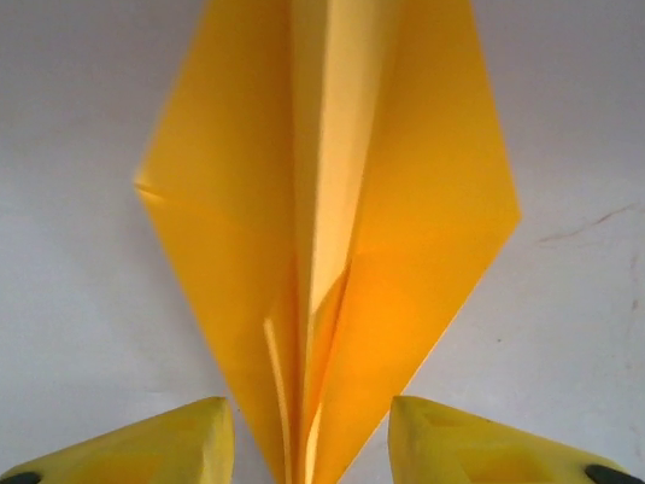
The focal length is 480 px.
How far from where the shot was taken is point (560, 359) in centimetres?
17.4

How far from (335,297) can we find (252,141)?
0.185 feet

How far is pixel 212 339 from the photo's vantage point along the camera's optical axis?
15.7cm

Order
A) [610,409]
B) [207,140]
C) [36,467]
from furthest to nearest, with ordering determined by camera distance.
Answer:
[610,409] → [207,140] → [36,467]

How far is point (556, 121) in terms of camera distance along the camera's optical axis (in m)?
0.161

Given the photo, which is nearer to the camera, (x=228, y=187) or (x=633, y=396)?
(x=228, y=187)

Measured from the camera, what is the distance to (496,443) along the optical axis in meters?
0.071

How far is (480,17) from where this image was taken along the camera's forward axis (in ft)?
0.505

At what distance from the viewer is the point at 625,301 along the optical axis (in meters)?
0.174

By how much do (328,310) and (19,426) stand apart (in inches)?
4.43

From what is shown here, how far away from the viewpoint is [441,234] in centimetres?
16.2

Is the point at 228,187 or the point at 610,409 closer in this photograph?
the point at 228,187

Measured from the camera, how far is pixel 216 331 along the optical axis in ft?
0.513

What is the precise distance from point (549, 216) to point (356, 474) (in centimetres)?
11.4

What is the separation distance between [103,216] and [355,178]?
0.081 m

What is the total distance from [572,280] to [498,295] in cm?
2.7

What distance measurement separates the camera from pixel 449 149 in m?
0.158

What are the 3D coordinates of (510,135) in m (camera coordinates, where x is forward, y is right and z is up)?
(0.160, 0.063, 0.035)

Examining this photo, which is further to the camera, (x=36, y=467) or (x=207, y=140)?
(x=207, y=140)

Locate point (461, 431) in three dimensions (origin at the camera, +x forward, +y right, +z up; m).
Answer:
(0.075, 0.022, -0.030)

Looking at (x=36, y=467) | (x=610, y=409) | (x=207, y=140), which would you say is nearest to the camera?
(x=36, y=467)

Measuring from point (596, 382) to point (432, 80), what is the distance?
12.4cm

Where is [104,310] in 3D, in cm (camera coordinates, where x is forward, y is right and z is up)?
(15.3, -7.2, -2.3)
